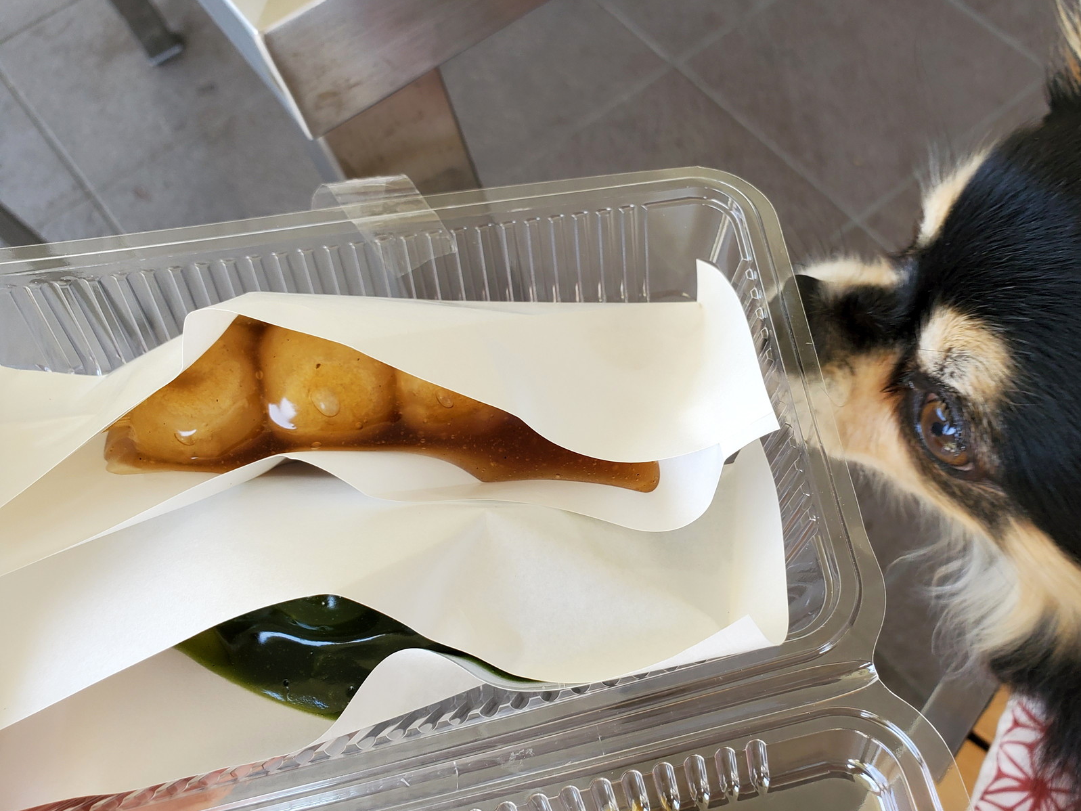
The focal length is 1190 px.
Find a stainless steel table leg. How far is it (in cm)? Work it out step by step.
Location: (405, 140)
Edge pixels: (318, 139), (463, 141)
Size in pixels = √((463 − 318)² + (141 − 139)²) = 145 px
Real size ≈ 4.3 cm
Distance = focal length × real size ÷ size in pixels = 1190 × 4.3 ÷ 145 = 35.3 cm
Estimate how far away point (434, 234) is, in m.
0.323
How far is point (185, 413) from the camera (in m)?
0.275
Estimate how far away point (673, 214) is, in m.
0.341
